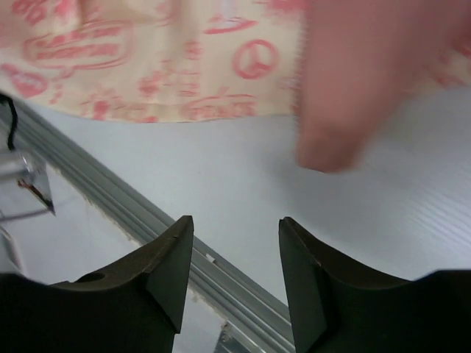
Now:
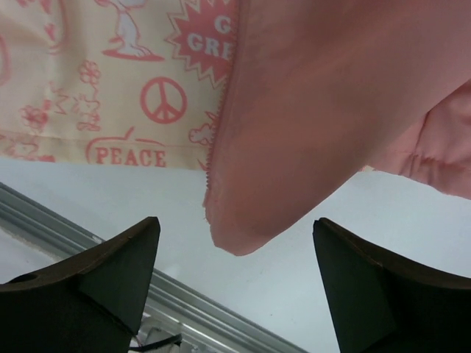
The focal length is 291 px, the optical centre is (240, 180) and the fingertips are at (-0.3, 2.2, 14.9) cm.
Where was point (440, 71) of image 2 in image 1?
out of view
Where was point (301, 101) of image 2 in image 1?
out of view
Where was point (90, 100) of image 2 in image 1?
[192, 70]
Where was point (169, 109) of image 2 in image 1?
[260, 66]
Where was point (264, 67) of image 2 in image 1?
out of view
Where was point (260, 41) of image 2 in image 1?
out of view
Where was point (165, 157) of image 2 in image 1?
[255, 106]
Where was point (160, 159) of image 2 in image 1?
[249, 109]
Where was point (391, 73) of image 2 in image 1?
out of view
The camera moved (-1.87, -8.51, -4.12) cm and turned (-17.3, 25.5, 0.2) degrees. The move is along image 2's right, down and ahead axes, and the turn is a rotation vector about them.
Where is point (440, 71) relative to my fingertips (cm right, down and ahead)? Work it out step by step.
Same point in image 1: out of view, so can't triangulate
Depth ≈ 13.1 cm
Right of the camera = (x - centre x) × depth / focal length = (440 - 240) × 13.1 / 291 = 9.0 cm
Down from the camera = (y - centre y) × depth / focal length = (71 - 180) × 13.1 / 291 = -4.9 cm
From the fingertips = (right, down, depth) - fingertips = (9.0, -4.9, 13.1) - (-0.3, 2.2, 14.9) = (9.3, -7.1, -1.8) cm
Between the fingers? no
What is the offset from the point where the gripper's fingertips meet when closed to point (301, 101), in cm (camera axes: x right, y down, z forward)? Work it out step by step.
Same point in image 1: out of view, so can't triangulate
Depth ≈ 15.2 cm
Right of the camera = (x - centre x) × depth / focal length = (301 - 240) × 15.2 / 291 = 3.2 cm
Down from the camera = (y - centre y) × depth / focal length = (101 - 180) × 15.2 / 291 = -4.1 cm
From the fingertips = (right, down, depth) - fingertips = (3.2, -4.1, 15.2) - (-0.3, 2.2, 14.9) = (3.5, -6.3, 0.3) cm
Between the fingers? no
